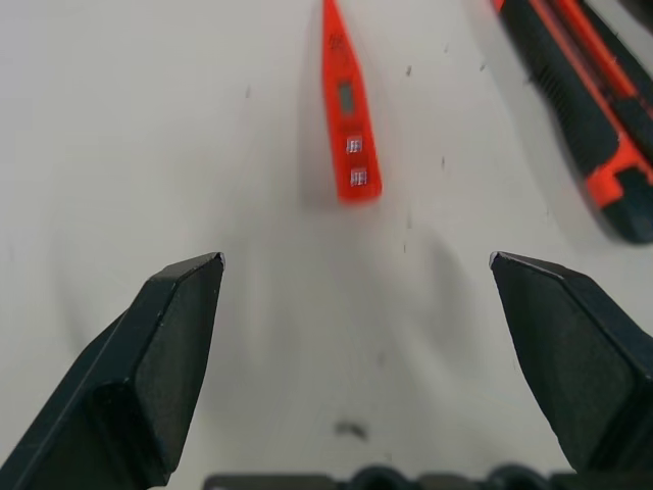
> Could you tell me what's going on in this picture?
Two dark gripper fingers are open over a smudged white surface, with a slim red-orange tool with a small display and a black-and-red handled tool lying beyond them.
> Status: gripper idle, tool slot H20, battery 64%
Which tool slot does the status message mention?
H20
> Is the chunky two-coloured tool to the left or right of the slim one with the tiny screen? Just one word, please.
Right
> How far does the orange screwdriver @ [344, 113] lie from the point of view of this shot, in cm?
15.3
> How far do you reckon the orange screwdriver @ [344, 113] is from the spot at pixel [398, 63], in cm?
3.8
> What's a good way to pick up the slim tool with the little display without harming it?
Gently, by the sides of its body
